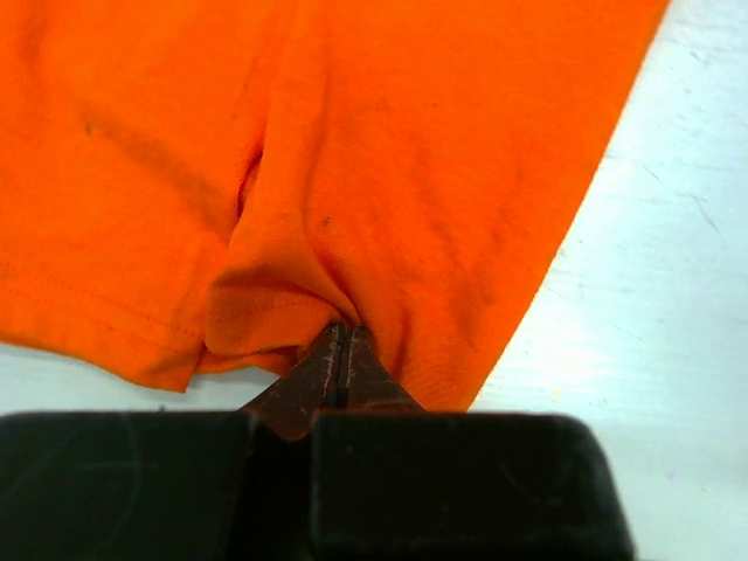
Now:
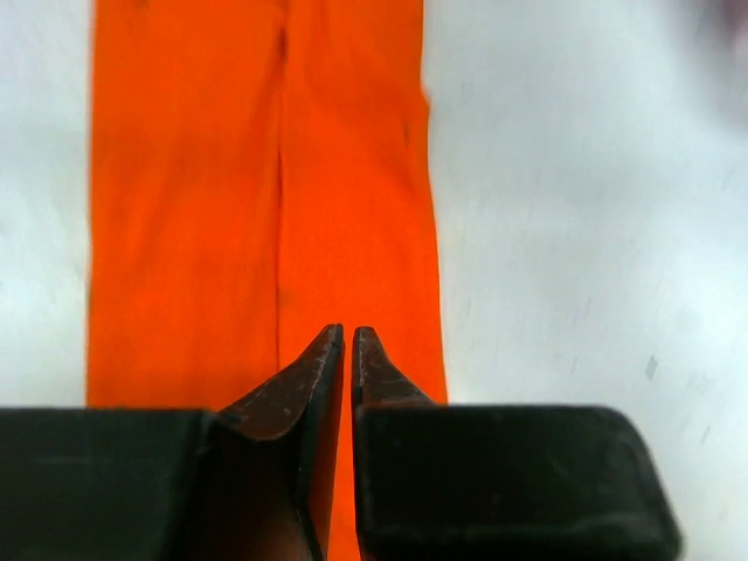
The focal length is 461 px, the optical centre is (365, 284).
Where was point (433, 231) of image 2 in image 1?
out of view
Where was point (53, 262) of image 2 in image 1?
out of view
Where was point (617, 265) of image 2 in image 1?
out of view
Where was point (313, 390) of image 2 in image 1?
on the gripper
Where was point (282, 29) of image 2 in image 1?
out of view
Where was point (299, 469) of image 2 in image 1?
on the gripper
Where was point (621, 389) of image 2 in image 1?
out of view
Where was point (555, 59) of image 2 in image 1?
out of view
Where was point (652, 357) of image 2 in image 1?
out of view
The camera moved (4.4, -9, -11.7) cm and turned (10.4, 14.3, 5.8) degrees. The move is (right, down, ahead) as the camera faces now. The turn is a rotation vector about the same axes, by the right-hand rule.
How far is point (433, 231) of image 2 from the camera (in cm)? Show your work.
Match in image 1: out of view, so can't triangulate
Depth by eye ~ 30.2 cm
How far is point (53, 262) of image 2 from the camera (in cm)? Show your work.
Match in image 1: out of view, so can't triangulate
Depth by eye ~ 25.6 cm
